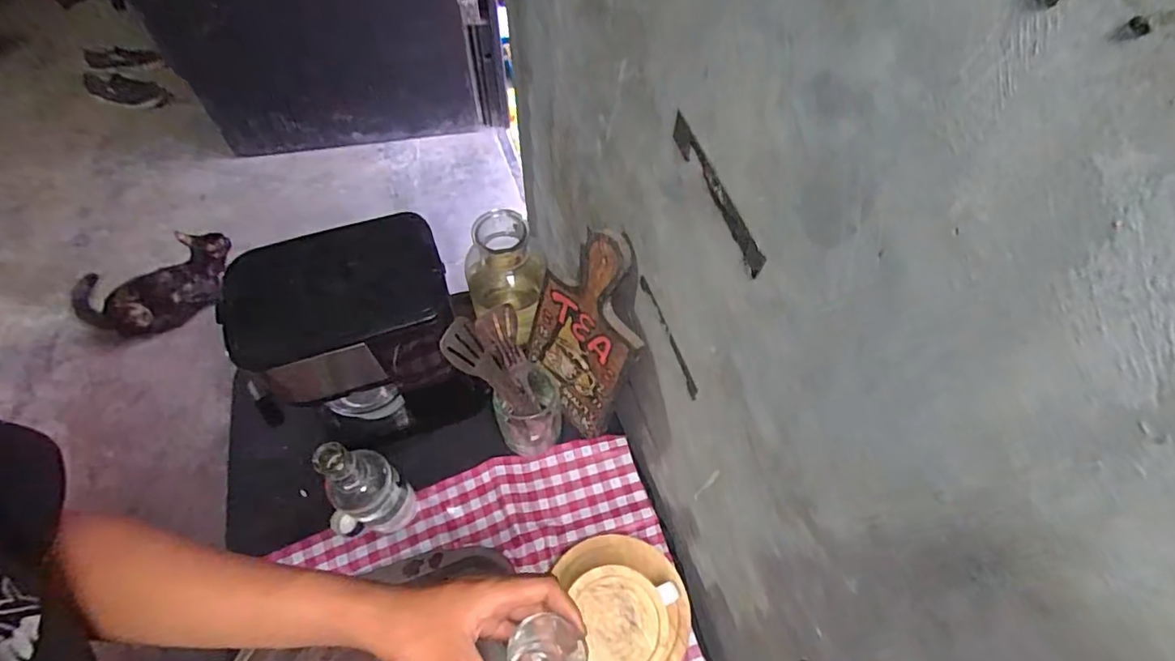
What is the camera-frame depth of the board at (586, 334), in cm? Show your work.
Opposite edges: (621, 233), (572, 425)
True size across the line of sight ~ 22.1 cm
Size in pixels = sqrt((621 - 572)**2 + (425 - 233)**2) = 198 px
Focal length ~ 560 px
Distance = focal length * true size / size in pixels = 560 * 22.1 / 198 = 62.5 cm
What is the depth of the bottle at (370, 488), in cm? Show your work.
Opposite edges: (325, 493), (415, 493)
True size across the line of sight ~ 9.4 cm
Size in pixels = 415 - 325 = 90 px
Distance = focal length * true size / size in pixels = 560 * 9.4 / 90 = 58.5 cm
